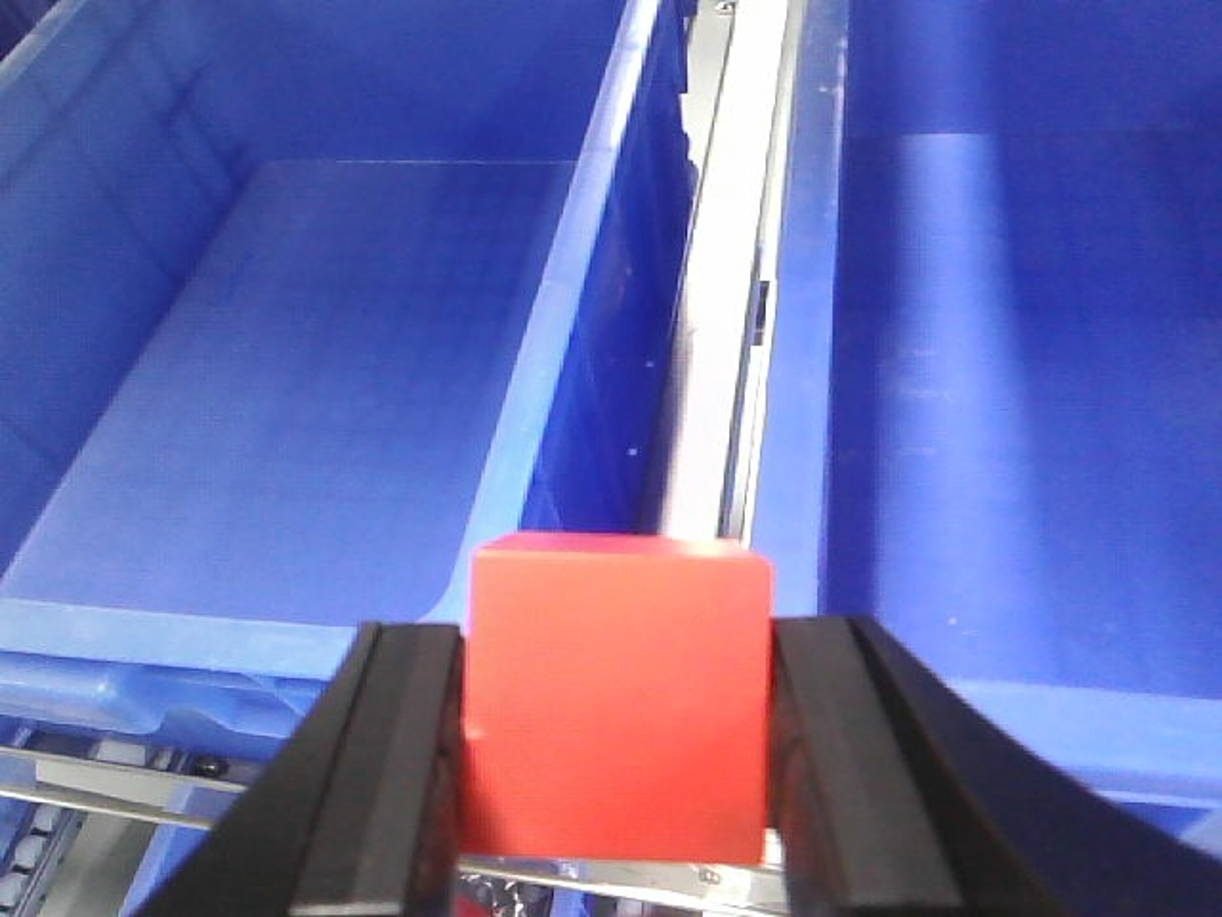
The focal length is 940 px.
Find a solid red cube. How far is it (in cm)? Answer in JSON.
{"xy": [615, 698], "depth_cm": 9.9}
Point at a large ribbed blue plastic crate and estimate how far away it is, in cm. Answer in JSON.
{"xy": [325, 383], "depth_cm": 53.2}
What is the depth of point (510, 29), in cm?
54.6
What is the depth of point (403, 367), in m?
0.530
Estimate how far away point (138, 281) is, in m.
0.555
